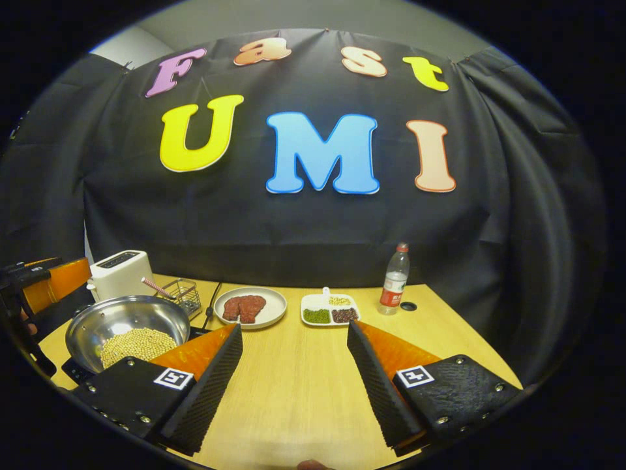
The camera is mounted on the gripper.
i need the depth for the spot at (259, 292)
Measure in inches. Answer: 23.8 inches
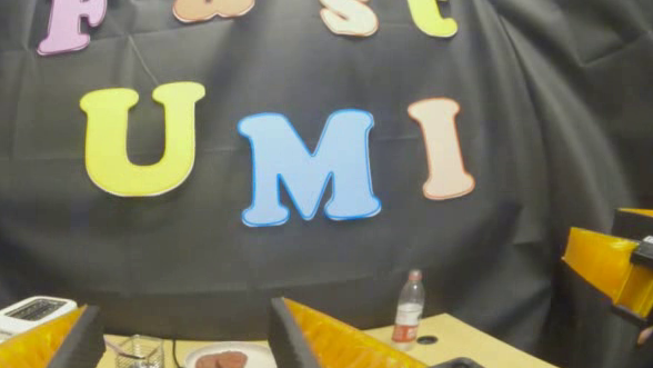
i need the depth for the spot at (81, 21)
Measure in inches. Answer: 33.6 inches
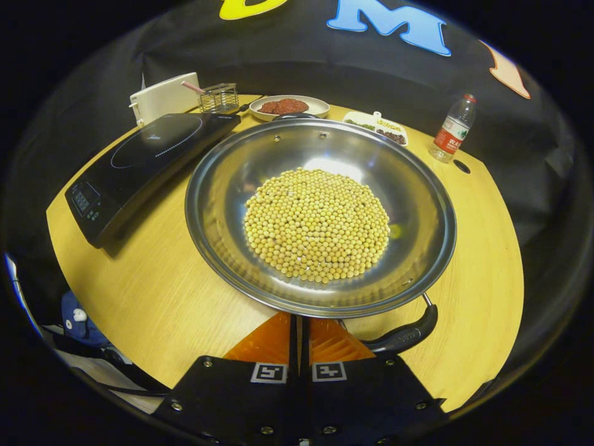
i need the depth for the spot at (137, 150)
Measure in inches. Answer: 9.2 inches
